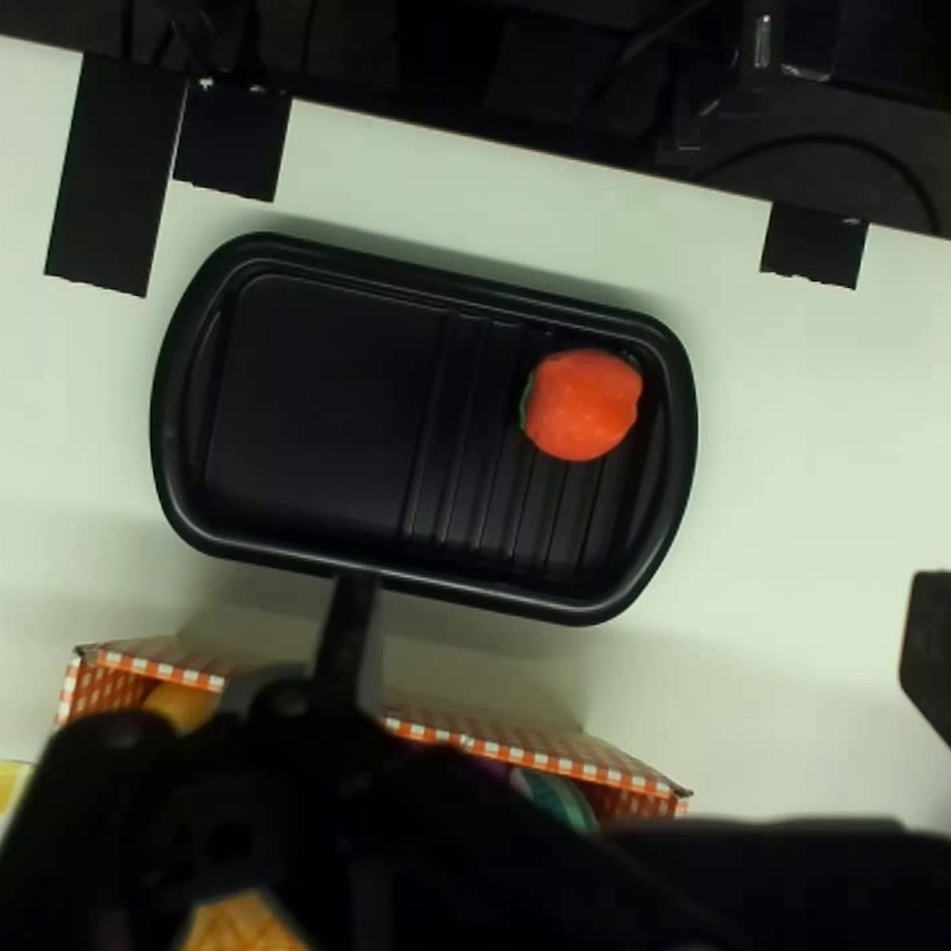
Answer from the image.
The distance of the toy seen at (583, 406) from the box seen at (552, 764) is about 0.154 m.
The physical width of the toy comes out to 0.053 m.
